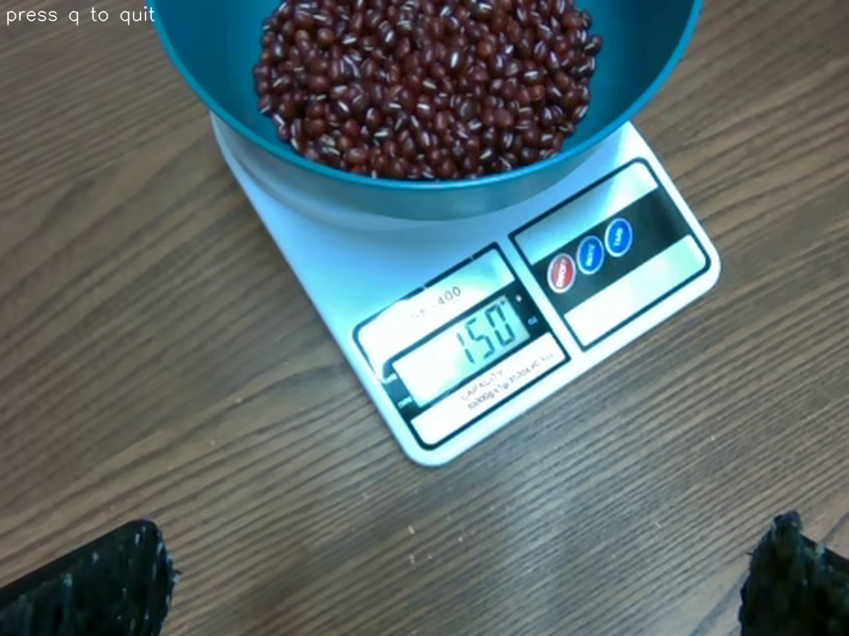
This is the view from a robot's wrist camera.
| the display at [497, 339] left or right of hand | Right |
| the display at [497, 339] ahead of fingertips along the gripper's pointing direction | 14.7cm |
